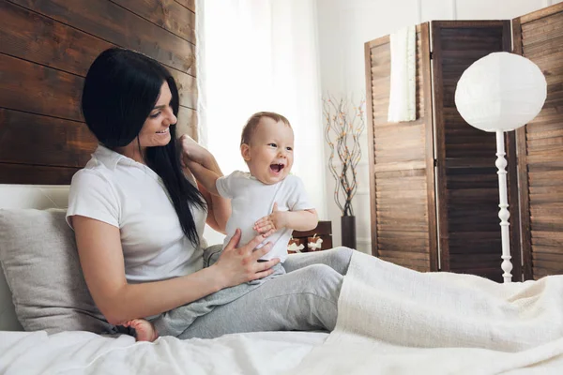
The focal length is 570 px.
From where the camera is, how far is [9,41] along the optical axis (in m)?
1.73

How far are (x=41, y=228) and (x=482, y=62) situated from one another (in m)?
2.87

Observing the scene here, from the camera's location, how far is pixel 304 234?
3.49 metres

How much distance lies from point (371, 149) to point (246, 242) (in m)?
2.90

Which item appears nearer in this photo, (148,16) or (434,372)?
(434,372)

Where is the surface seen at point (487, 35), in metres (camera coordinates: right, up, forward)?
(1.42, 1.05, 3.94)

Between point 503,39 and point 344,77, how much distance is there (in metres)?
1.50

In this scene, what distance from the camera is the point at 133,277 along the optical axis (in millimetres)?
1510

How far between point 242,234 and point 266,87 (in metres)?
2.91

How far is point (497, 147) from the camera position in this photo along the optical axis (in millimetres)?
3646

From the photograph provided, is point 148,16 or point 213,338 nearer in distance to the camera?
point 213,338

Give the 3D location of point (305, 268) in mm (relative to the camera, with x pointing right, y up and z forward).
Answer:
(60, -202, 1422)

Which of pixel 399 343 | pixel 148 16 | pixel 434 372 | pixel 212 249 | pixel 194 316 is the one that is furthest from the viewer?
pixel 148 16

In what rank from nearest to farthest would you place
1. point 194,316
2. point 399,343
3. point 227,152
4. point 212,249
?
point 399,343 → point 194,316 → point 212,249 → point 227,152

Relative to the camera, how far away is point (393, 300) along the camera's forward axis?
1.25m

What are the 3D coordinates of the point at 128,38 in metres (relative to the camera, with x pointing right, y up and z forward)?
(-0.64, 0.62, 2.37)

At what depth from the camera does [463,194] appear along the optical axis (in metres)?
3.94

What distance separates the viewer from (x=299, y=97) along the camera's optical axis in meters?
4.77

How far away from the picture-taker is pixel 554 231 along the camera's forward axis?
3568 millimetres

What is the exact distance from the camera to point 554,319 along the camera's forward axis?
46.0 inches

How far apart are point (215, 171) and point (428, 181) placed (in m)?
2.44

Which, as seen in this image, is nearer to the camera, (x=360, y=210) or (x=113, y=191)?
(x=113, y=191)

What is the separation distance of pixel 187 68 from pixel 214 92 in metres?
0.69
